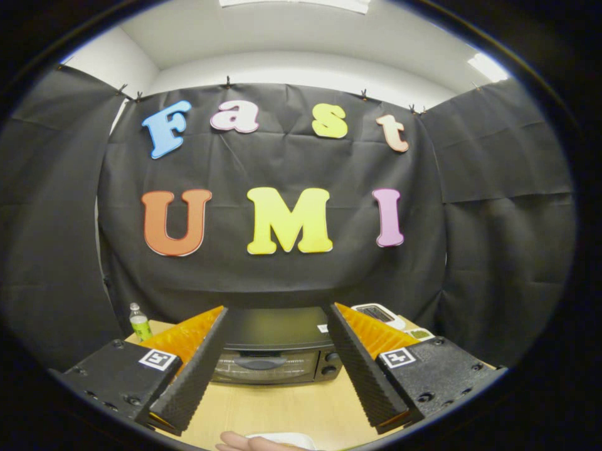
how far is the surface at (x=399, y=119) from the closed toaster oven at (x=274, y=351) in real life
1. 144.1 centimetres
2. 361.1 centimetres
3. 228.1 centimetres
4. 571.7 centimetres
1.
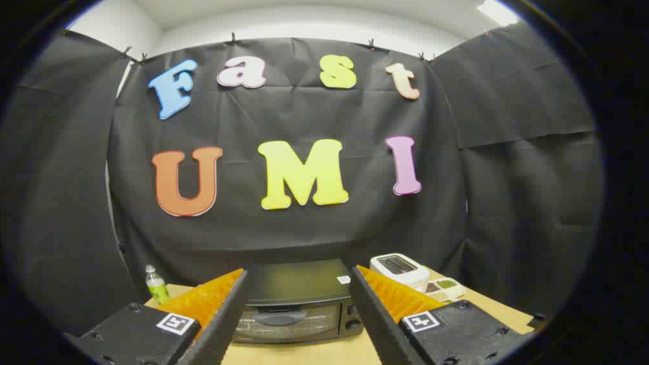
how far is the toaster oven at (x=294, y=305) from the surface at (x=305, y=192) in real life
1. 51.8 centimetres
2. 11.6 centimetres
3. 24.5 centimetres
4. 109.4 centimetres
1.
